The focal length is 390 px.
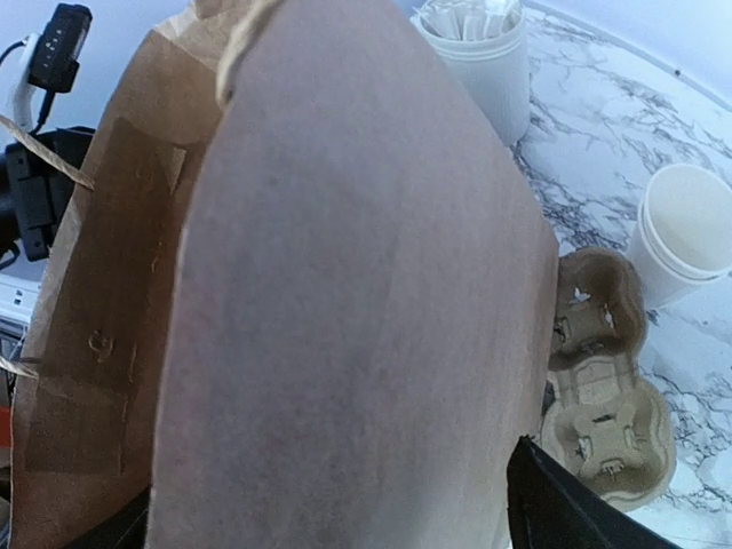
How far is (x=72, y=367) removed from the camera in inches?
4.61

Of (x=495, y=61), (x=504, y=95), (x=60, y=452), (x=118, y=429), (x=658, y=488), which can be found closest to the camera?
(x=60, y=452)

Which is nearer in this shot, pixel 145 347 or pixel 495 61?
pixel 145 347

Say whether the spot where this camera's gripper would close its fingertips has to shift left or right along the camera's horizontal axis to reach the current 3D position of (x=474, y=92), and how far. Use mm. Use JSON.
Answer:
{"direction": "right", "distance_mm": 112}

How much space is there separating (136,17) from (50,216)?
381mm

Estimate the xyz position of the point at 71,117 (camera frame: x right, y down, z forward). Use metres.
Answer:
(-0.384, -0.208, 0.408)

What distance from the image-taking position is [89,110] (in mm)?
417

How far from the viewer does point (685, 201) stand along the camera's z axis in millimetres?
223

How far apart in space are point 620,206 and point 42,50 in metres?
0.490

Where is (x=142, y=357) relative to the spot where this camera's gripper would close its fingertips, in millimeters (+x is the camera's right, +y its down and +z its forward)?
(-88, -17, 47)

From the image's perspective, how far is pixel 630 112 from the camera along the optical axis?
1.222ft

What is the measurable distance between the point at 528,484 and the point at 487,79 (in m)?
0.345

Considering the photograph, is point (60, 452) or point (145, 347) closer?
point (60, 452)

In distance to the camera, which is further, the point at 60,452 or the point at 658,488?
the point at 658,488

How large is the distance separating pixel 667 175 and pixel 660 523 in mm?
292

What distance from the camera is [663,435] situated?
206mm

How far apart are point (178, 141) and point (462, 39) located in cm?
30.1

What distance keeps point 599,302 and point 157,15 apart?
0.579 metres

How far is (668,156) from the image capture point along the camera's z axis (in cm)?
33.8

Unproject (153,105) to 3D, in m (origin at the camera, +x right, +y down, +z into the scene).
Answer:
(-0.090, -0.074, 0.150)

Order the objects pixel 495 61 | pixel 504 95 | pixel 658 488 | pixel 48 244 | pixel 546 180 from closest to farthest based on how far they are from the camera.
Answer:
pixel 48 244
pixel 658 488
pixel 495 61
pixel 504 95
pixel 546 180

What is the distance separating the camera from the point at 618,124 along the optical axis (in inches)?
14.71

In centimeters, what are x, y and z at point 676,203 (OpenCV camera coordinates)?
(23.5, -5.0, 22.1)

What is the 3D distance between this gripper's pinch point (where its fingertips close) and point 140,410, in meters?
0.097

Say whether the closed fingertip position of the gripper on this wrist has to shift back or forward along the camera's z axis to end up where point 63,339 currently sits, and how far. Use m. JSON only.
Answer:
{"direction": "forward", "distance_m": 0.023}

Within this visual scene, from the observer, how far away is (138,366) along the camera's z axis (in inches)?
5.48

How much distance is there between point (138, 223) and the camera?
0.147m
